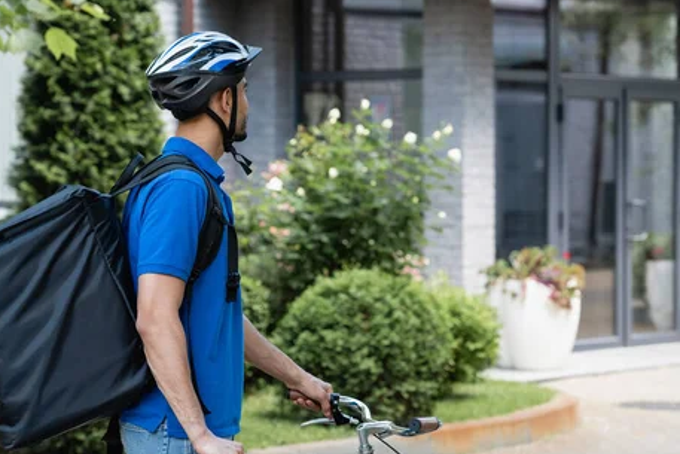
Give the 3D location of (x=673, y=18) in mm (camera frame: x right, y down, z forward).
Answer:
(3241, -2026, 25270)

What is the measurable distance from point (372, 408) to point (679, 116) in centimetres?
1064

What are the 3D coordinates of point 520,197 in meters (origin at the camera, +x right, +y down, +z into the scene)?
(1.60, -0.26, 23.13)

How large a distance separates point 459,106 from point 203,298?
53.1 feet

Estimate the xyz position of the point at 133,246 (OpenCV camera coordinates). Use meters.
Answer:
(-0.46, 0.04, 5.81)

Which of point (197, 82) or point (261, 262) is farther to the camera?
point (261, 262)

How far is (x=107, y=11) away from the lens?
15.8m

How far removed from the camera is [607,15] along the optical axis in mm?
24207

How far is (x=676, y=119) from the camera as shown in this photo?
2538 cm

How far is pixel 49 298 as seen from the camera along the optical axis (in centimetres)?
561

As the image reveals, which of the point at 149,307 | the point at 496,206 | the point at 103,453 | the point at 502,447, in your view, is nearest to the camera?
the point at 149,307

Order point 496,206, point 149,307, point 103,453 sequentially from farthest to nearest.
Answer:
point 496,206 > point 103,453 > point 149,307

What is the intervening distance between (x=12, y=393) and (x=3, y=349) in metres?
0.10

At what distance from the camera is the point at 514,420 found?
1605 cm

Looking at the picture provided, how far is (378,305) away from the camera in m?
15.4

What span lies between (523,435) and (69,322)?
424 inches

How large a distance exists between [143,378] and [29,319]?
279mm

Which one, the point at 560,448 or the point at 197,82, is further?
the point at 560,448

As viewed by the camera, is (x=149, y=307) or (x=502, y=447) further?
(x=502, y=447)

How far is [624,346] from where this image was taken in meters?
24.6

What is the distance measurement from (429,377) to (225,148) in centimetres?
976

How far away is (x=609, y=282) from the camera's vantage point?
79.6 ft

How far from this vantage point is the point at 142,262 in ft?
18.3
